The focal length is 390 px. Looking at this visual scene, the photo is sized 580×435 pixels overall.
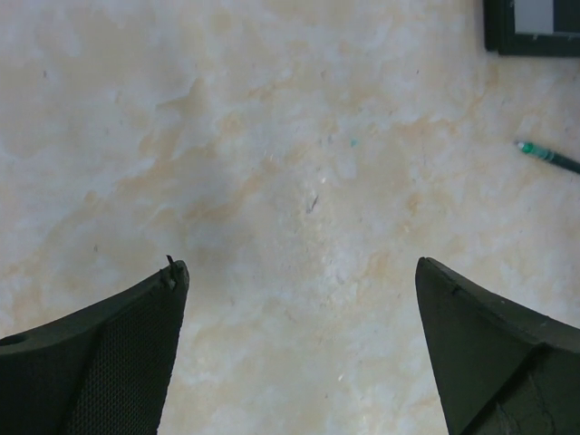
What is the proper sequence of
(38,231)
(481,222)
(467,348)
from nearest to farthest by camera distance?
(467,348), (38,231), (481,222)

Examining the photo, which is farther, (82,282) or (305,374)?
(305,374)

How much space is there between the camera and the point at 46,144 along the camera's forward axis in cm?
19.1

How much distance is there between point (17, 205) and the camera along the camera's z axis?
0.189m

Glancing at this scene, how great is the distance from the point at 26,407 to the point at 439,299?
0.105 metres

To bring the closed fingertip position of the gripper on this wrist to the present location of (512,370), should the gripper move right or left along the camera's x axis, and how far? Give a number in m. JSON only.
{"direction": "right", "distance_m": 0.040}

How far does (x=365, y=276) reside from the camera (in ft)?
0.835

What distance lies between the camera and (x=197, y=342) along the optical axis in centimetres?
22.2

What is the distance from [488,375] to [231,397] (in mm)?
178

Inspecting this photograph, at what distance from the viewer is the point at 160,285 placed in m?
0.119

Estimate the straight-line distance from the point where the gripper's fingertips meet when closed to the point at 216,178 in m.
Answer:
0.093

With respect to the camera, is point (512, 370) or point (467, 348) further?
point (467, 348)

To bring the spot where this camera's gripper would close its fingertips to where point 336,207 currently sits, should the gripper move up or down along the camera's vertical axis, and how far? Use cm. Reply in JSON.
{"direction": "up", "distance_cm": 2.6}

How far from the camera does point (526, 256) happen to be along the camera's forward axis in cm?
30.1

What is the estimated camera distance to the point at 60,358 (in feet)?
0.234

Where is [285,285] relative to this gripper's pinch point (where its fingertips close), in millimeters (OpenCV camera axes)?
(-8, 22, 88)

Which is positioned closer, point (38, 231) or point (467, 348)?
point (467, 348)

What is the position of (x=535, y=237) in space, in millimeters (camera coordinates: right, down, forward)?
(195, 16, 303)

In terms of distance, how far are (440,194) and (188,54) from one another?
18.4 cm

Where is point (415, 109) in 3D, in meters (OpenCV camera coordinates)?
(0.083, -0.072, 0.257)

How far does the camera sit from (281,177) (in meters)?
0.230

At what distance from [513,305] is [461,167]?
19.9cm

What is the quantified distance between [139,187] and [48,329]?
0.128 metres

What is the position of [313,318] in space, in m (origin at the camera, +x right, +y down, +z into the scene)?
(0.015, 0.063, 0.245)

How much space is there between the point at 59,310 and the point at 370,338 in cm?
18.3

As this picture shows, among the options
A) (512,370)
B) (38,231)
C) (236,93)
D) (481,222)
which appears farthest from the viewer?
(481,222)

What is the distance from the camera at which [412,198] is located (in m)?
0.262
